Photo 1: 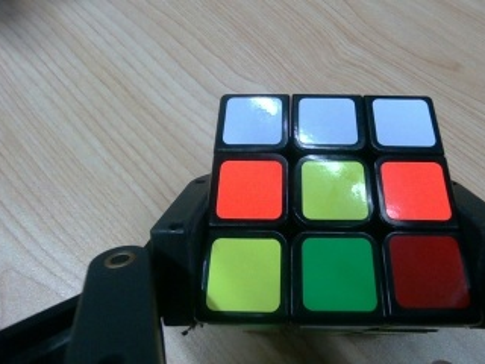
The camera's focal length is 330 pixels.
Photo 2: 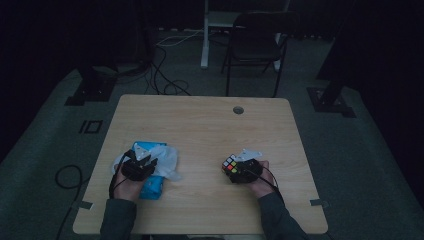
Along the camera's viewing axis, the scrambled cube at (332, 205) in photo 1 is seven centimetres out.
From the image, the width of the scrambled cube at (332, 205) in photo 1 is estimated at six centimetres.
